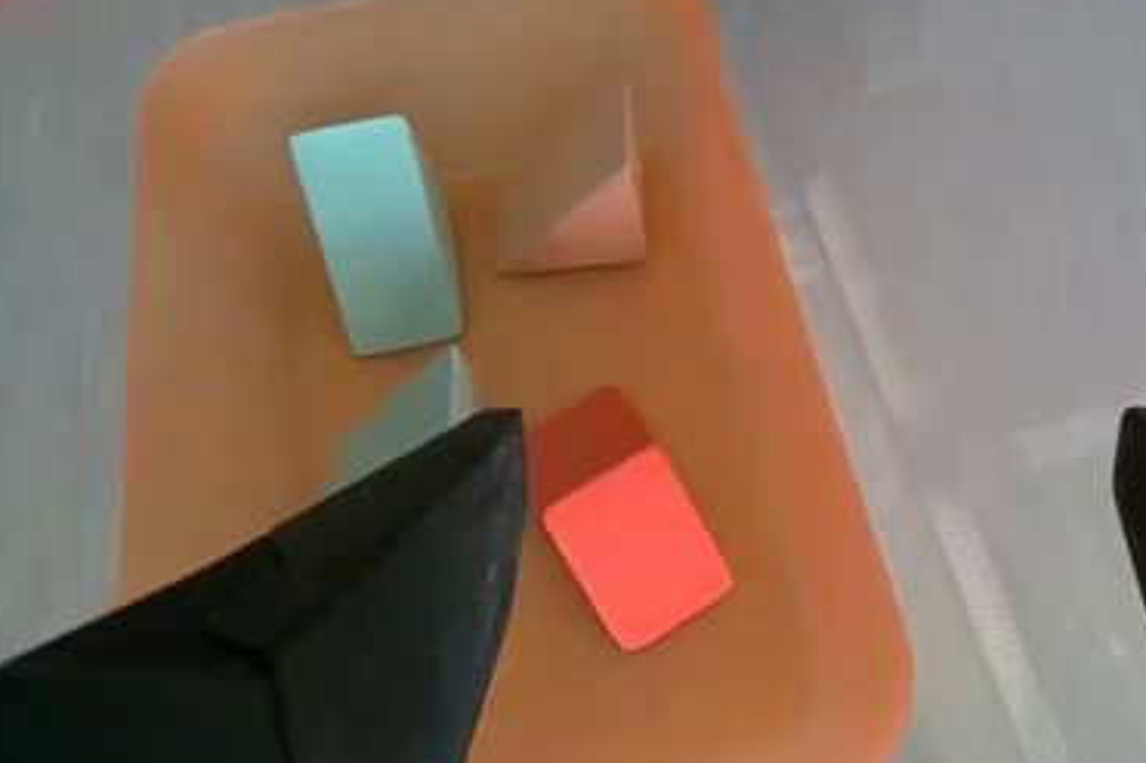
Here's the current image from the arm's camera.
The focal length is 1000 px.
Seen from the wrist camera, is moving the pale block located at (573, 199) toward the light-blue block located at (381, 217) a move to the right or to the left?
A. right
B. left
B.
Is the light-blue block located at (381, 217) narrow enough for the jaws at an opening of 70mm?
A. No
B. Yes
B.
